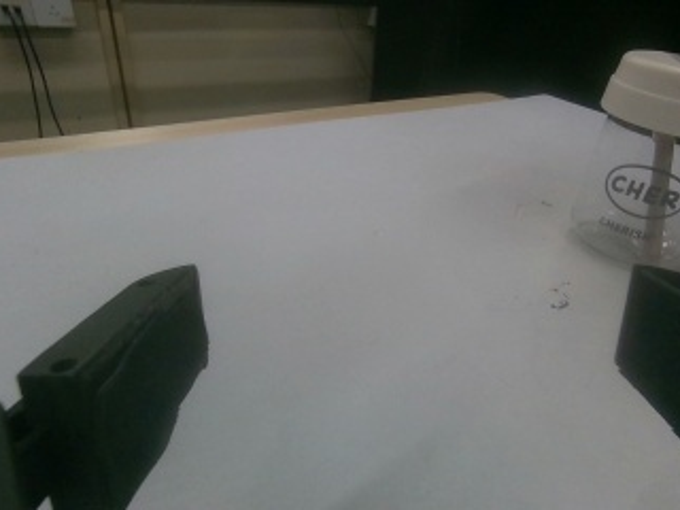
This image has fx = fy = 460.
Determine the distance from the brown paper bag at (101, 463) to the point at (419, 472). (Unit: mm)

not in this picture

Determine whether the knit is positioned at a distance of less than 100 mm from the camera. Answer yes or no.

no knit visible

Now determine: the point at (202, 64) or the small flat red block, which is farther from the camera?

no small flat red block visible

